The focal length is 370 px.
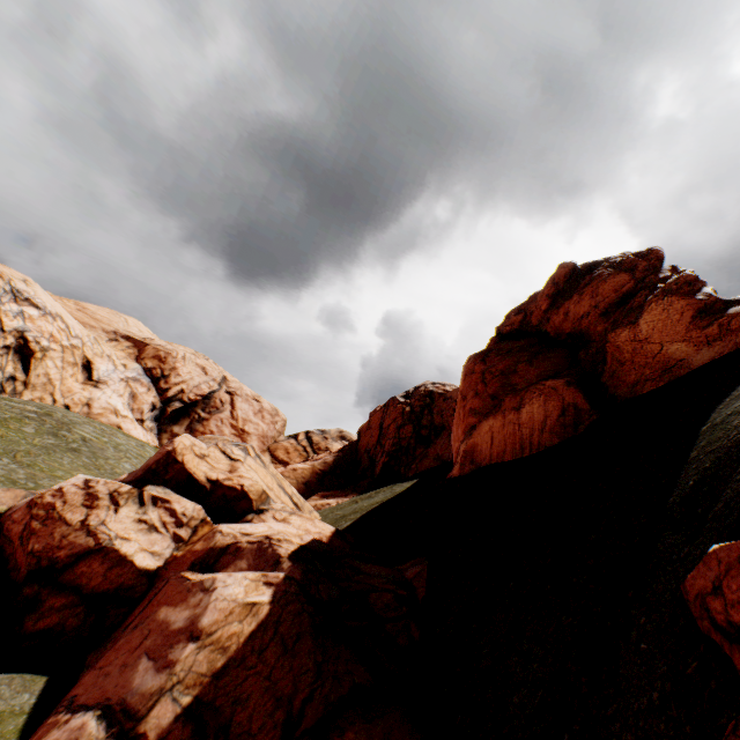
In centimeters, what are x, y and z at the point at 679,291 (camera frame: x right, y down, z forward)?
(953, -240, 1140)

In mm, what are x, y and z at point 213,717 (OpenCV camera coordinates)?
(-2686, 5957, 6344)

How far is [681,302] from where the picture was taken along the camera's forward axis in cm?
1082

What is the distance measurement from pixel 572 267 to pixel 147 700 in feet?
63.0

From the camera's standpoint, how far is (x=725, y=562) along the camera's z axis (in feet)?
12.3

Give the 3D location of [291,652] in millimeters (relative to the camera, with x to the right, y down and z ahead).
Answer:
(-1559, 5647, 7391)

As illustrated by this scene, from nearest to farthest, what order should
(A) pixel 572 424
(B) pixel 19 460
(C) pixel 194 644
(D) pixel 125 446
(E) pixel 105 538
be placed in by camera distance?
(C) pixel 194 644 < (E) pixel 105 538 < (A) pixel 572 424 < (B) pixel 19 460 < (D) pixel 125 446

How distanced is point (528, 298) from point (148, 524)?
754 inches

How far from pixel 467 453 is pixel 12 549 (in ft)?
53.9

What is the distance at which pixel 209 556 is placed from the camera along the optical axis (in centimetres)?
1117

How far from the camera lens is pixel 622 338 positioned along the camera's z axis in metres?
12.3

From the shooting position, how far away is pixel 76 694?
766 cm

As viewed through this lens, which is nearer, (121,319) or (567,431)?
(567,431)

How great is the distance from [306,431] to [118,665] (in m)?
61.7

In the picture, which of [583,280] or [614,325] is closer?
[614,325]

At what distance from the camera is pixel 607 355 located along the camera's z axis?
13.1 m

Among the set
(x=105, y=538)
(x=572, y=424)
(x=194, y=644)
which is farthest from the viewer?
(x=572, y=424)

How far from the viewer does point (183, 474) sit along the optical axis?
15664mm

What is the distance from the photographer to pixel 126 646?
833 cm

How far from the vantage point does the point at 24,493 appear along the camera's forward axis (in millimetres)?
16609

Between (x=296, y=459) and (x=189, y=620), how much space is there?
55986 mm

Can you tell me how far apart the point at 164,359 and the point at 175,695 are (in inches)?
2154

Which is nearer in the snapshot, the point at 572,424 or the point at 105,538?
the point at 105,538
